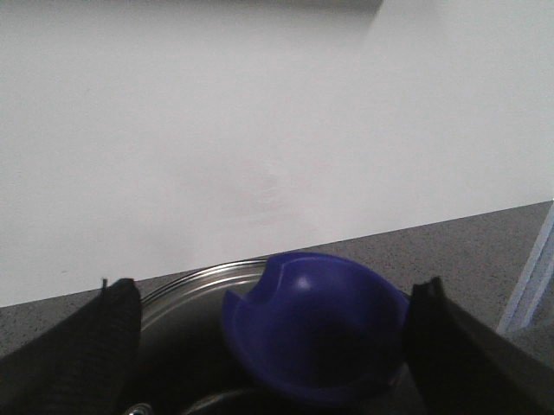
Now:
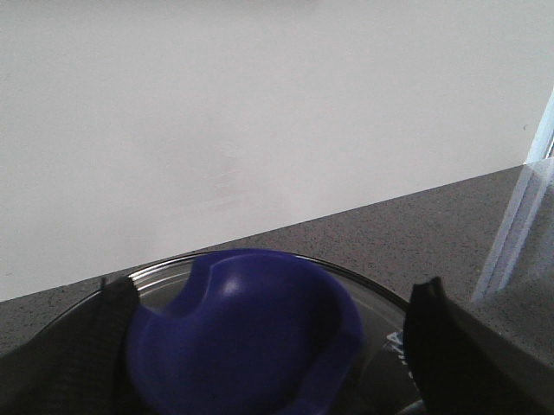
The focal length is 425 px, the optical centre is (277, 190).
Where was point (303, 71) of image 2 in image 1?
[345, 99]
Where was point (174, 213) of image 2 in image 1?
[216, 225]
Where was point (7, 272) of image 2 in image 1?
[63, 270]
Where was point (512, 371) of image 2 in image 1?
on the gripper
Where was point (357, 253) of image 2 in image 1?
[387, 275]
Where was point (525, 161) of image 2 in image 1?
[552, 197]
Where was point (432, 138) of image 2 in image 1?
[464, 169]
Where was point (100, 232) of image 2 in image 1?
[149, 238]
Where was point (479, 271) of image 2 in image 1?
[507, 301]
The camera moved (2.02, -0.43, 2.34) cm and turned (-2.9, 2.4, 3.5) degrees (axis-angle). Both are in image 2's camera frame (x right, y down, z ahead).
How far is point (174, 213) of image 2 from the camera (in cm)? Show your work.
Match in image 1: (216, 225)
Lens distortion: small
Corrected for the turn = (216, 225) rotated by (2.9, -2.4, -3.5) degrees = (200, 208)
Shift in x = 200 - 174 = 26 px
Pixels from centre = 200 - 277 = -77 px
Depth = (focal length · move right - pixels from centre · move ahead) / shift = (425 · 2.02 - (-77) · 2.34) / 26 = (858.5 - (-180.18)) / 26 = 1038.68 / 26 = 39.9 cm
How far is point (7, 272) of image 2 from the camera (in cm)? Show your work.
Match in image 1: (63, 270)
Lens distortion: small
Corrected for the turn = (63, 270) rotated by (2.9, -2.4, -3.5) degrees = (47, 263)
Shift in x = 47 - 7 = 40 px
Pixels from centre = 47 - 277 = -230 px
Depth = (focal length · move right - pixels from centre · move ahead) / shift = (425 · 2.02 - (-230) · 2.34) / 40 = (858.5 - (-538.2)) / 40 = 1396.7 / 40 = 34.9 cm
